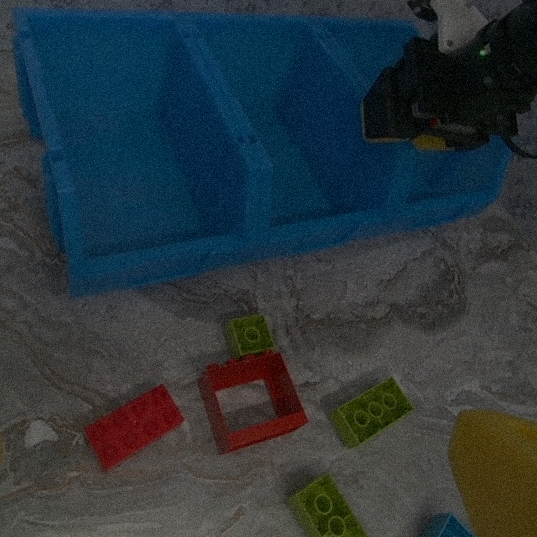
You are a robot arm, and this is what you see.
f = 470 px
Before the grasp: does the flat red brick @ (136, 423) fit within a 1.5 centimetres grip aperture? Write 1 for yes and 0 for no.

0

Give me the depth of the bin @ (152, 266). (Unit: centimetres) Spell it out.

Thirty-five centimetres.

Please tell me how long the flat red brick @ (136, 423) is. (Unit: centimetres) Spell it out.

Six centimetres.

